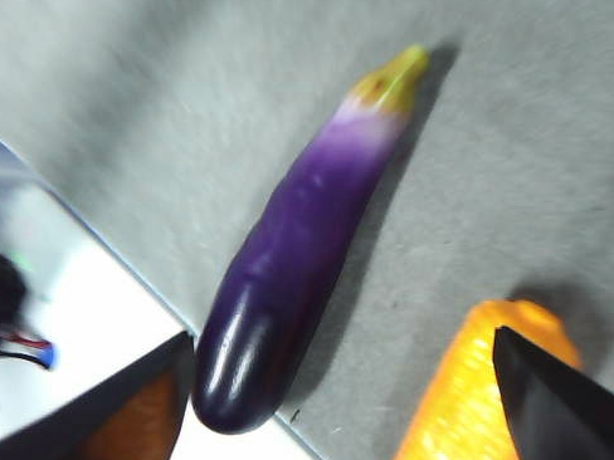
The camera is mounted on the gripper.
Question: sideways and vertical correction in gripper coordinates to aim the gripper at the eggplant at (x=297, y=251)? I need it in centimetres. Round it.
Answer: 2 cm left, then 4 cm down

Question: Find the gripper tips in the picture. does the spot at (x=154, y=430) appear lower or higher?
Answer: Lower

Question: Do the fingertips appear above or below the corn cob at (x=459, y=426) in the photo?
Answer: Above

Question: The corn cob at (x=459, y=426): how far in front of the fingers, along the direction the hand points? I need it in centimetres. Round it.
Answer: 5 cm

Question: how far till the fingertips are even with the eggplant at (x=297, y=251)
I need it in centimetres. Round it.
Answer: 12 cm

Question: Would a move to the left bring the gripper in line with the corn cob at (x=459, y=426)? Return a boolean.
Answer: False

